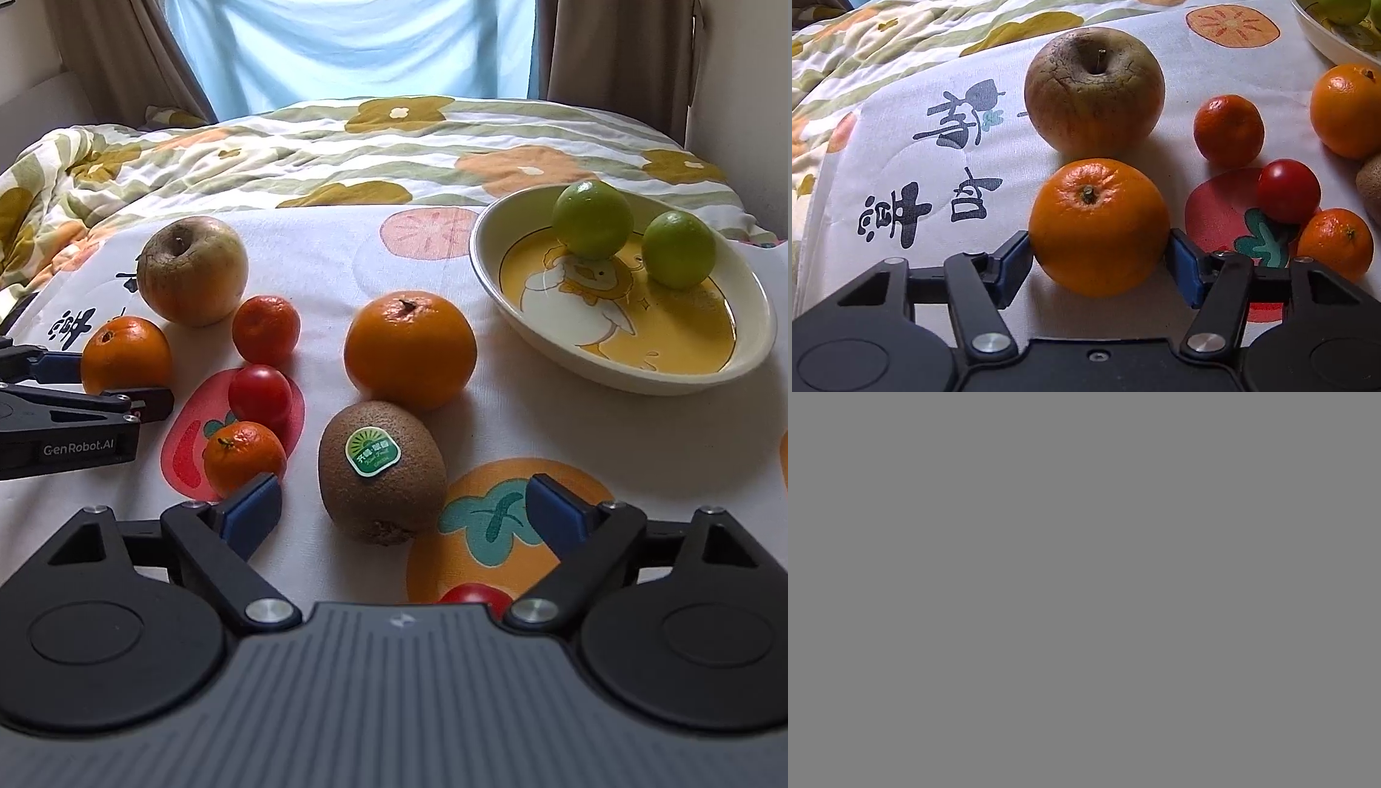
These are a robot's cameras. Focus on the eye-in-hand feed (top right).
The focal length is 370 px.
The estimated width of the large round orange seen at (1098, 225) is 2.0 in.
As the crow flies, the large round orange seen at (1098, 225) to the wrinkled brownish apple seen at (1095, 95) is 2.5 in.
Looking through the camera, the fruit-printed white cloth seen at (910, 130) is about 9.6 in away.
